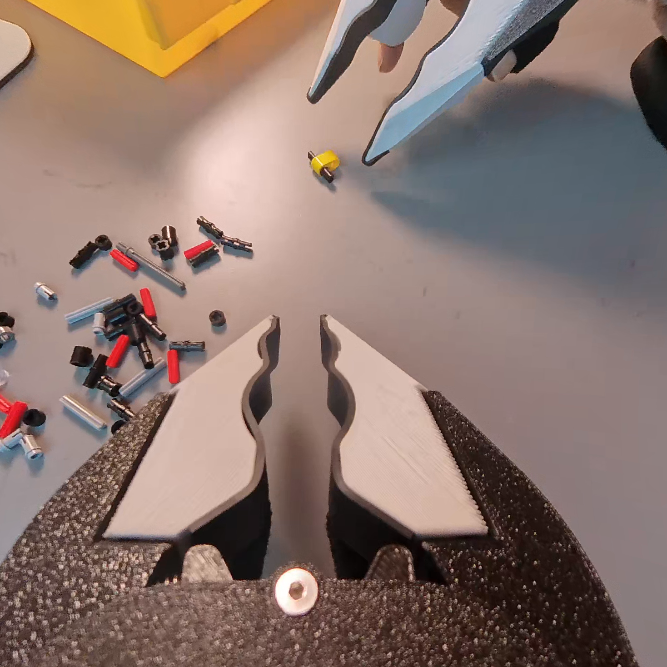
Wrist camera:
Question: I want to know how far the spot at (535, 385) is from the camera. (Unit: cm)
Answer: 18.1 cm

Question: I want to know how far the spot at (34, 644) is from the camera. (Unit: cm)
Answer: 4.4 cm

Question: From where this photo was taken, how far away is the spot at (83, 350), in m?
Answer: 0.159 m

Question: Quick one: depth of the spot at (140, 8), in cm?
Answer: 20.5 cm

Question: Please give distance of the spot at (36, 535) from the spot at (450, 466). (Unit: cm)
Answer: 7.8 cm

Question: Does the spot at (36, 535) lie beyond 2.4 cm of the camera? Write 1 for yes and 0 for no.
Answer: 1

